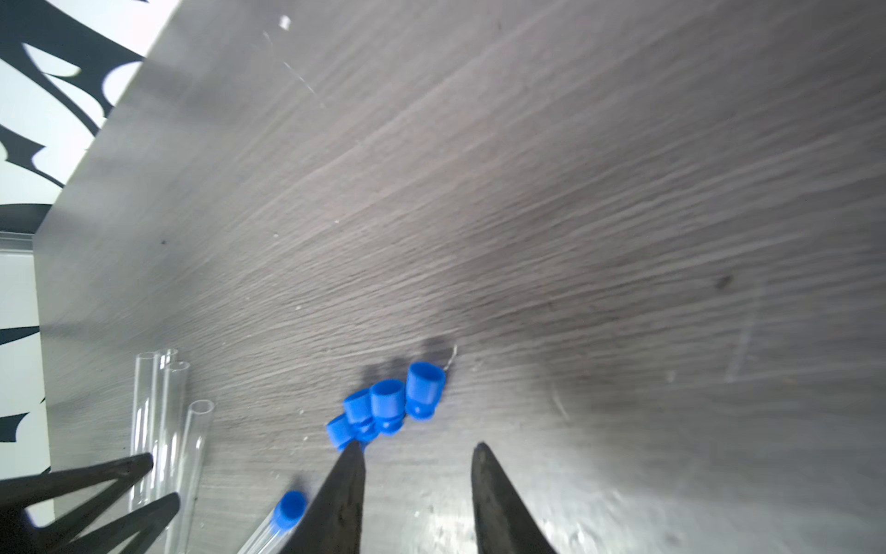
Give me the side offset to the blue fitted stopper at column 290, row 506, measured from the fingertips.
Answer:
Left by 8.1 centimetres.
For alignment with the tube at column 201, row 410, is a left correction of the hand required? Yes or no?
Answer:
Yes.
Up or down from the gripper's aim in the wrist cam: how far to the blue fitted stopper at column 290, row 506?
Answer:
Down by 10.4 centimetres.
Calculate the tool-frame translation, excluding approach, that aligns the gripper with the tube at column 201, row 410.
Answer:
Left by 19.0 centimetres, down by 11.8 centimetres.
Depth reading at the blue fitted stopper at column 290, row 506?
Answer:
18.2 centimetres.
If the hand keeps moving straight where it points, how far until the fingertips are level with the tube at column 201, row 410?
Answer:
12.1 centimetres.
